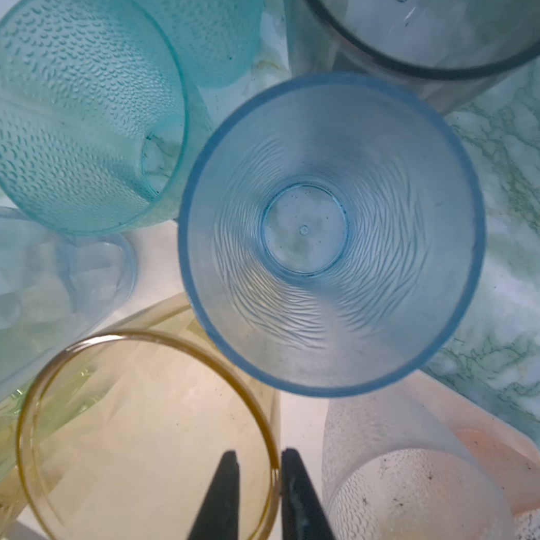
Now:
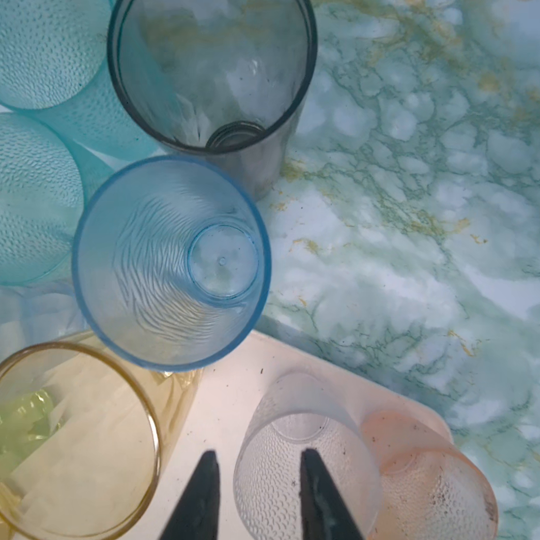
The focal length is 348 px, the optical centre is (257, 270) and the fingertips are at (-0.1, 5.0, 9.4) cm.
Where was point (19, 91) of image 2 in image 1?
out of view
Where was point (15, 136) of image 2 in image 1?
[86, 25]
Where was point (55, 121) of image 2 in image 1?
[152, 5]
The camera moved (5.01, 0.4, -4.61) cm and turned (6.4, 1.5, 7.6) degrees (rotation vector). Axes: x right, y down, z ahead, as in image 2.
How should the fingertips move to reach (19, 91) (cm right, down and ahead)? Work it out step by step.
Same point in image 1: out of view, so can't triangulate
Depth by eye ≈ 16.8 cm
Right of the camera ≈ -11.6 cm
Down from the camera ≈ -8.1 cm
Offset = (right, down, depth) - fingertips = (-11.6, -8.1, 16.8) - (-0.1, 5.0, 9.4) = (-11.5, -13.1, 7.4) cm
Between the fingers? no
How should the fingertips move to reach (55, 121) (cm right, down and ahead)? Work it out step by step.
Same point in image 1: (152, 5)
Lens distortion: small
With the camera's turn undone = (152, 5) rotated by (-6.4, -1.5, -7.6) degrees = (120, 75)
Disparity in x = 120 - 55 = 65 px
Pixels from centre = 120 - 257 = -137 px
Depth = (focal length · move right - pixels from centre · move ahead) / disparity = (348 · 5.01 - (-137) · (-4.61)) / 65 = (1743.48 - 631.57) / 65 = 1111.91 / 65 = 17.1 cm
Right of the camera ≈ -10.0 cm
Down from the camera ≈ -6.9 cm
Offset = (right, down, depth) - fingertips = (-10.0, -6.9, 17.1) - (-0.1, 5.0, 9.4) = (-9.9, -11.9, 7.7) cm
Between the fingers? no
